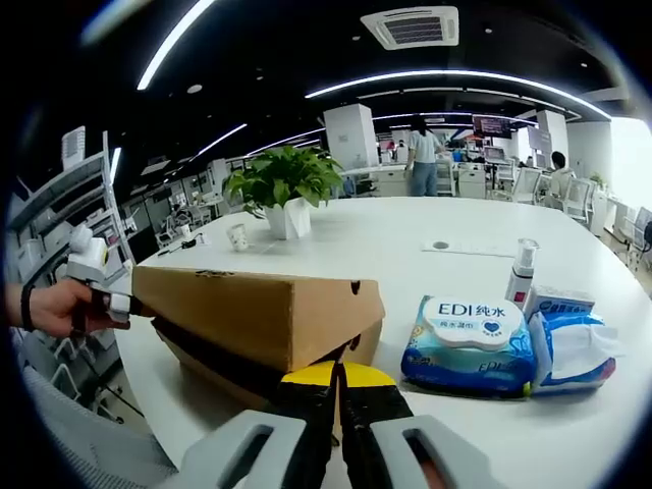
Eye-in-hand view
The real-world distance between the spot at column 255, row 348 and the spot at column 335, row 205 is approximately one hundred two centimetres.
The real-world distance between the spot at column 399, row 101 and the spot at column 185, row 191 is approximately six hundred forty-two centimetres.
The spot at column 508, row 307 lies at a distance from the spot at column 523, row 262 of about six centimetres.
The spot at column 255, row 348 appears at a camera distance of nine centimetres.
